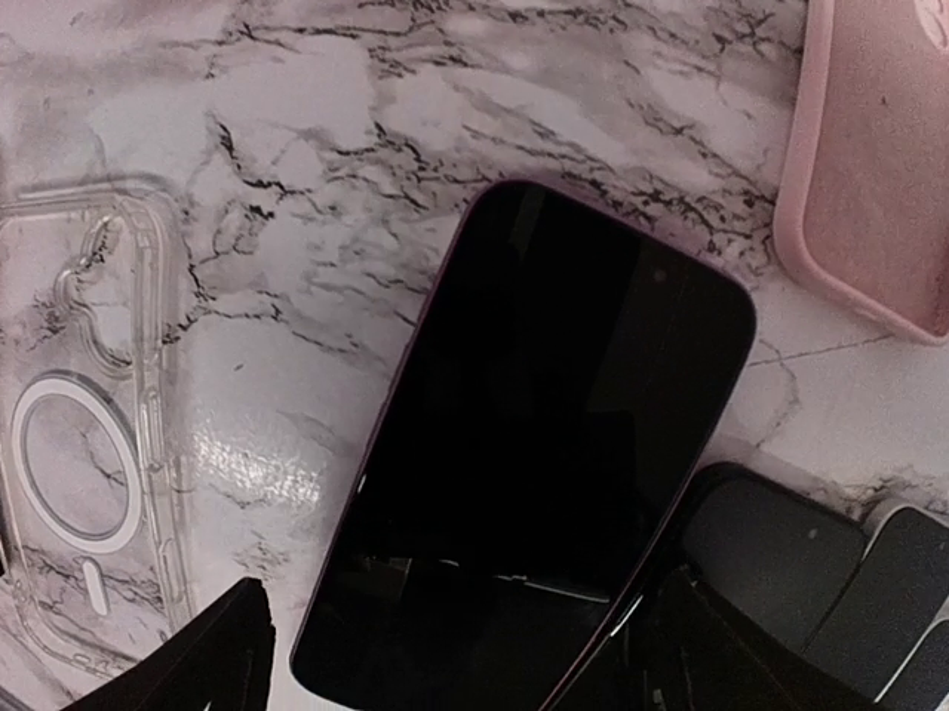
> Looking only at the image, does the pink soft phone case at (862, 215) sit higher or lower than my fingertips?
Higher.
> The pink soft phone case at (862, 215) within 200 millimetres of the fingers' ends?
Yes.
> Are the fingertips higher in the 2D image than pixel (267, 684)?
Yes.
